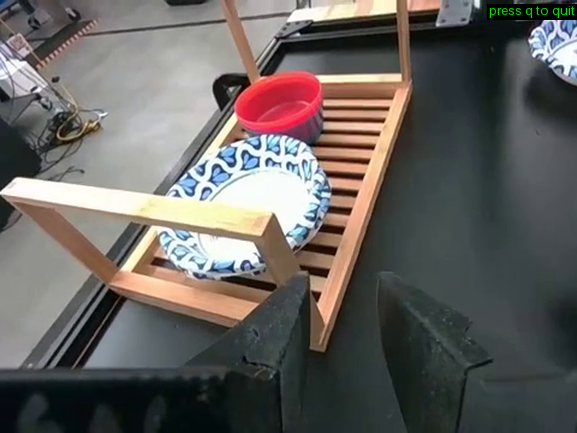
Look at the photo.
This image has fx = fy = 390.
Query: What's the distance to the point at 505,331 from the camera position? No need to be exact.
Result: 0.3 m
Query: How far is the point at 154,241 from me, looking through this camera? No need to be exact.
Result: 0.5 m
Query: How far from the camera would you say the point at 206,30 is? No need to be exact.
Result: 3.4 m
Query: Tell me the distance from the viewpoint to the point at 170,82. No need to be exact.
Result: 2.9 m
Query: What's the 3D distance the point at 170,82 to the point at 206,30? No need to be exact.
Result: 0.8 m
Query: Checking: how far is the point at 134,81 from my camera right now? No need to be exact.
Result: 3.1 m
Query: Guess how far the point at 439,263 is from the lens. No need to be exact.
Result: 0.4 m
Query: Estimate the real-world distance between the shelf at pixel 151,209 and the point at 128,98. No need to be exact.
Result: 3.0 m
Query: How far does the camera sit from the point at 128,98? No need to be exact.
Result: 2.9 m
